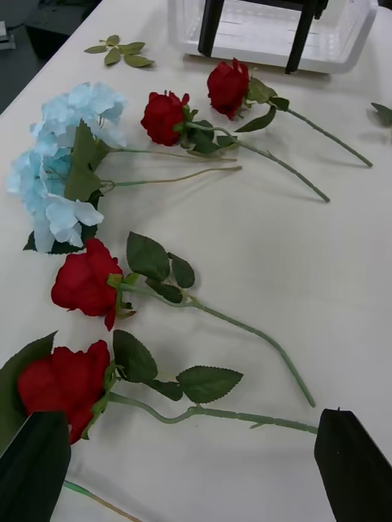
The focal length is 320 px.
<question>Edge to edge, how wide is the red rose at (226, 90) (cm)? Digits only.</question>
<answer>7</answer>
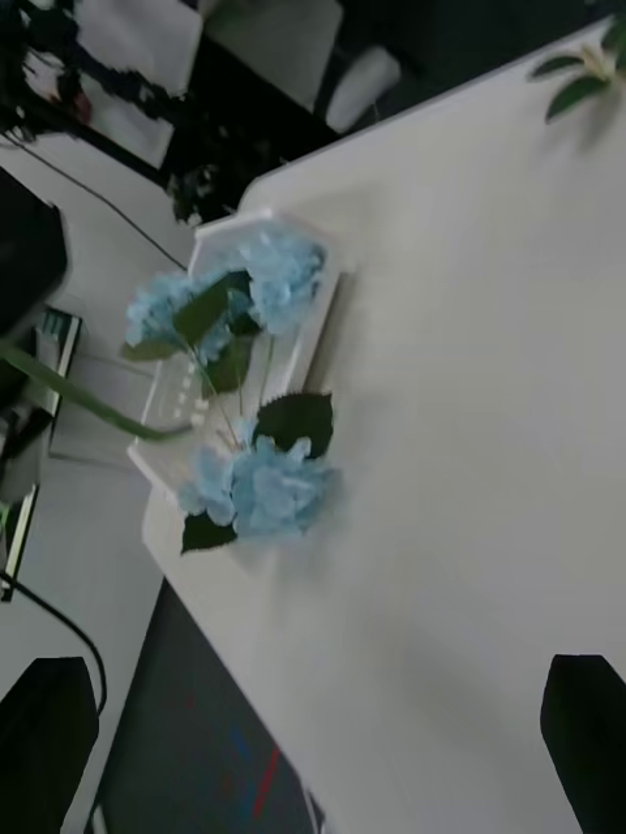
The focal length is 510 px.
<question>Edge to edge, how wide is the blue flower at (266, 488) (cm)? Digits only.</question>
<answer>10</answer>
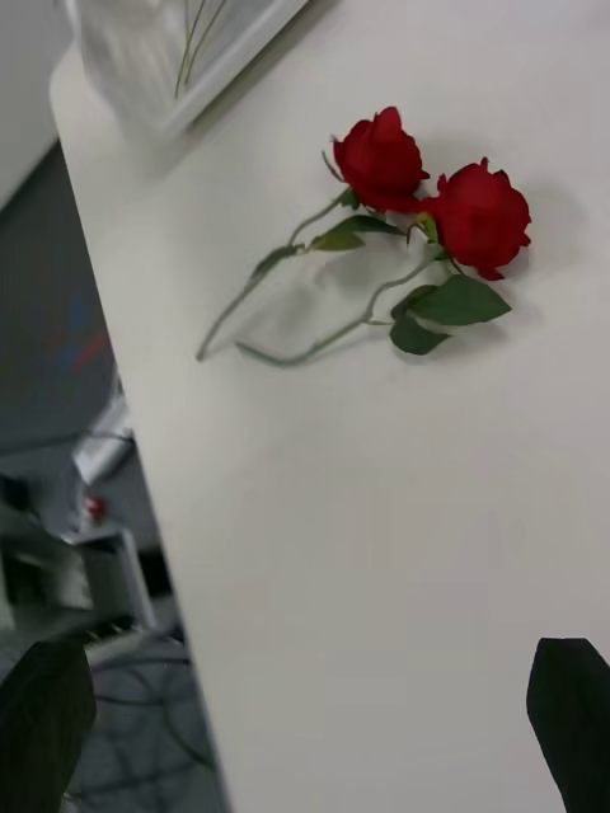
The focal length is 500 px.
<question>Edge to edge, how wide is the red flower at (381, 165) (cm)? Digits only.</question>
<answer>6</answer>
